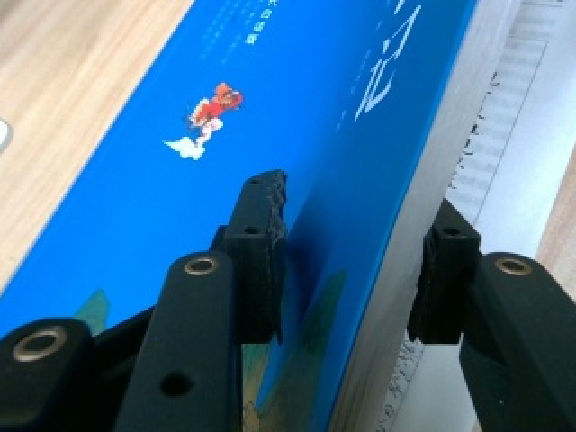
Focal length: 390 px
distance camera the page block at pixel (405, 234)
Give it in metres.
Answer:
I'd say 0.074 metres.
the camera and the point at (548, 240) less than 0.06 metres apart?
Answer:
No.
